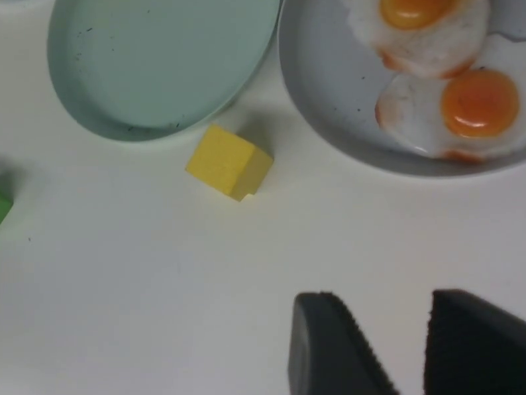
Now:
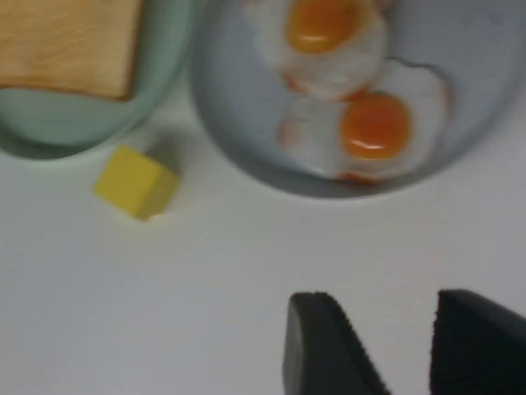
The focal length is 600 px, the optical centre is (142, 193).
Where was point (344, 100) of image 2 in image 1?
[446, 77]
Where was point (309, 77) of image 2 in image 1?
[407, 53]
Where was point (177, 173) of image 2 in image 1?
[270, 154]
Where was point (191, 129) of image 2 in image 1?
[282, 109]
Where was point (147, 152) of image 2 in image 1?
[239, 132]
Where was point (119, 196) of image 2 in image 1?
[213, 175]
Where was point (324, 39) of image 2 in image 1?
[422, 15]
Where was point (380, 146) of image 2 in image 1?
[486, 124]
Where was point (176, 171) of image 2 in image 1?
[269, 152]
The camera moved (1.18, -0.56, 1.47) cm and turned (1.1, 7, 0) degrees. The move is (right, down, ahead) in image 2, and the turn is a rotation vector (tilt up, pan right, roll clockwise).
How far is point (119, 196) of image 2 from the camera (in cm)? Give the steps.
In image 1: (213, 175)
Lens distortion: small
Corrected for the turn = (213, 175) rotated by (-1.1, -7, 0) degrees = (139, 187)
Shift in x = 139 − 119 = 20 px
Pixels from centre = 139 − 142 = -3 px
Depth = (focal length × move right − pixels from centre × move ahead) ÷ shift = (600 × 1.18 − (-3) × 1.47) ÷ 20 = (708 − (-4.41)) ÷ 20 = 712.41 ÷ 20 = 35.6 cm
